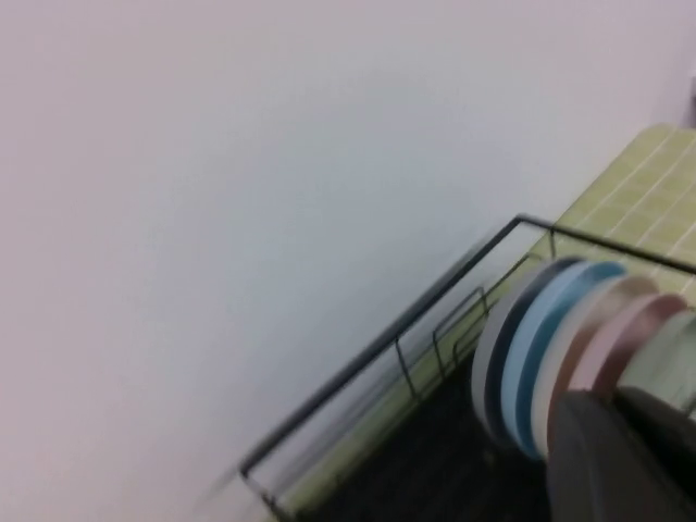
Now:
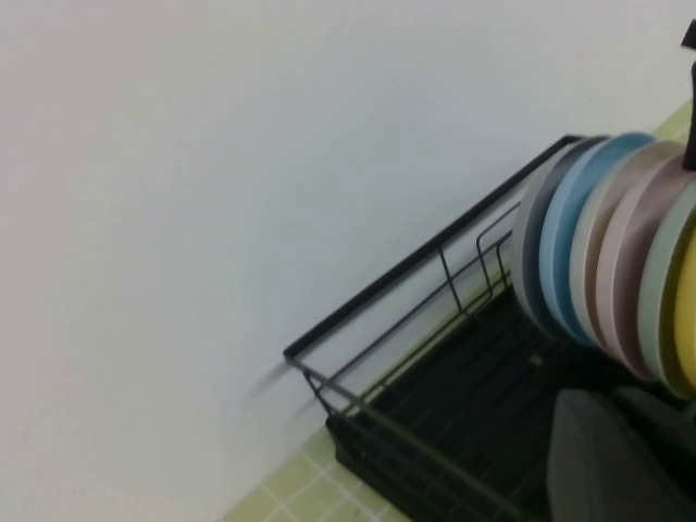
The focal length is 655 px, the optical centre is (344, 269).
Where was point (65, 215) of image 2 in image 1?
[27, 367]
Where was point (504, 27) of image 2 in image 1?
[488, 113]
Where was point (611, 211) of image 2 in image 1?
[588, 344]
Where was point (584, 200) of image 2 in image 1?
[561, 323]
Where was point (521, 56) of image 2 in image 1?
[502, 137]
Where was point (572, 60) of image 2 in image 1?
[551, 133]
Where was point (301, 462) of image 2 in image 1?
out of view
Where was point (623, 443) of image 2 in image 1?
on the gripper
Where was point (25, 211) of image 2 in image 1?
out of view
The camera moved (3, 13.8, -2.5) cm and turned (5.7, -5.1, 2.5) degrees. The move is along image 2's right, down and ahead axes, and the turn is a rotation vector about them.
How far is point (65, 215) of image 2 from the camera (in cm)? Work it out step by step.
Match in image 1: (27, 367)
Lens distortion: small
Corrected for the turn = (27, 367) rotated by (-5.7, 5.1, -2.5) degrees = (96, 442)
Parallax in y = 442 - 215 = 227 px
Pixels from centre = 442 - 269 = 173 px
Depth = (focal length * move down - pixels from centre * move ahead) / parallax = (655 * 13.8 - 173 * (-2.5)) / 227 = (9039 - (-432.5)) / 227 = 9471.5 / 227 = 41.7 cm
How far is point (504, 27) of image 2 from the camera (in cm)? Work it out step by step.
Match in image 1: (488, 113)
Lens distortion: small
Corrected for the turn = (488, 113) rotated by (-5.7, 5.1, -2.5) degrees = (541, 170)
Parallax in y = 170 - 27 = 143 px
Pixels from centre = 170 - 269 = -99 px
Depth = (focal length * move down - pixels from centre * move ahead) / parallax = (655 * 13.8 - (-99) * (-2.5)) / 143 = (9039 - 247.5) / 143 = 8791.5 / 143 = 61.5 cm
